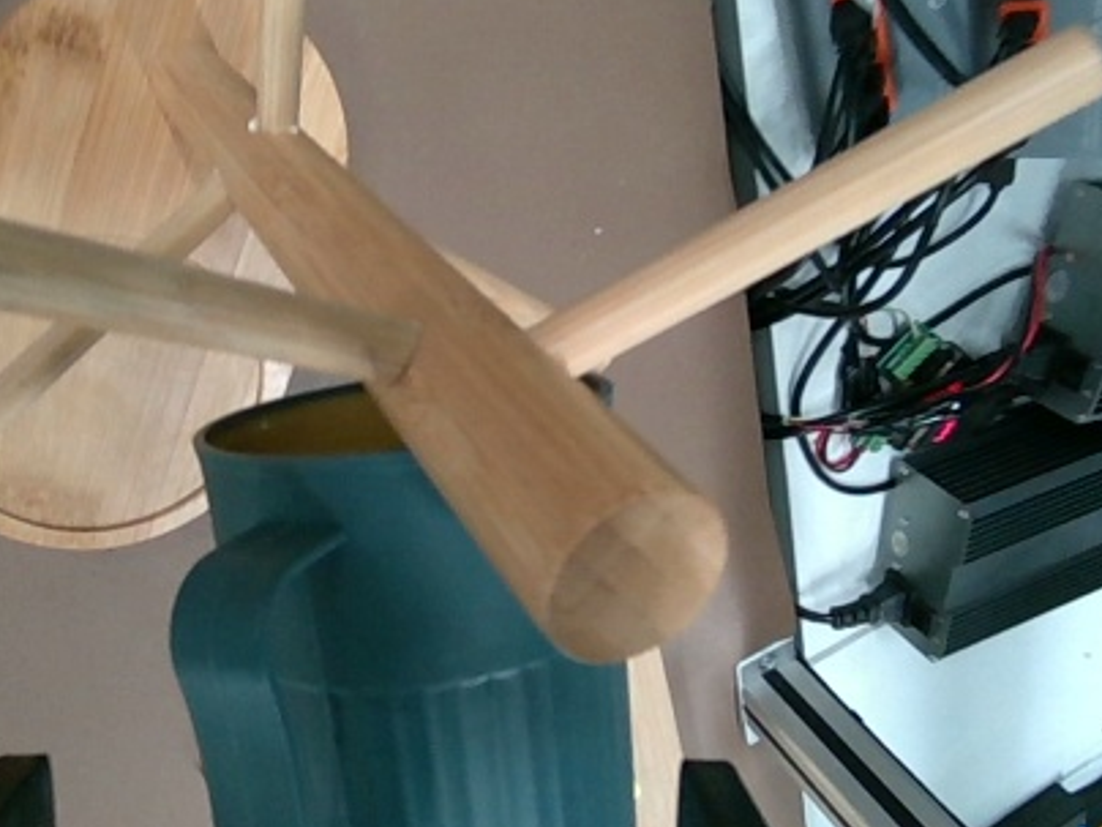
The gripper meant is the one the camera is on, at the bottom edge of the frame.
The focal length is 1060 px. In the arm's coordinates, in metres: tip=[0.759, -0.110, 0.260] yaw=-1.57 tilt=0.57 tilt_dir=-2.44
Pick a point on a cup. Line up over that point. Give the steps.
Cup: pixel (418, 776)
Going straight down, the gripper lands at: (329, 742)
Offset right in the image ≈ 0.013 m
Offset up in the image ≈ -0.005 m
Image right, in the arm's axes = (cos(yaw), sin(yaw)) = (cos(-1.57), sin(-1.57)) = (0.001, -1.000)
Image up, in the arm's axes = (-sin(yaw), cos(yaw)) = (1.000, 0.001)
Move = offset right × image right + offset up × image up = 0.013 × (0.001, -1.000) + (-0.005) × (1.000, 0.001) = (-0.005, -0.013) m
New position = tip + move = (0.759, -0.110) + (-0.005, -0.013) = (0.754, -0.123) m
Distance to move = √((-0.005)² + (-0.013)²) = 0.014 m
Lined up before the move (within 0.02 m)? 0.014 < 0.02, so yes
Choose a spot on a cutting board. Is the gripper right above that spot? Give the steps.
Cutting board: pixel (61, 137)
Going straight down, the gripper lands at: (329, 742)
Offset right in the image ≈ -0.010 m
Offset up in the image ≈ 0.050 m
Image right, in the arm's axes = (cos(yaw), sin(yaw)) = (cos(-1.57), sin(-1.57)) = (0.001, -1.000)
Image up, in the arm's axes = (-sin(yaw), cos(yaw)) = (1.000, 0.001)
Move = offset right × image right + offset up × image up = -0.010 × (0.001, -1.000) + 0.050 × (1.000, 0.001) = (0.050, 0.010) m
New position = tip + move = (0.759, -0.110) + (0.050, 0.010) = (0.809, -0.100) m
Distance to move = √(0.050² + 0.010²) = 0.051 m
Lined up (within 0.02 m)? 0.051 ≥ 0.02, so no
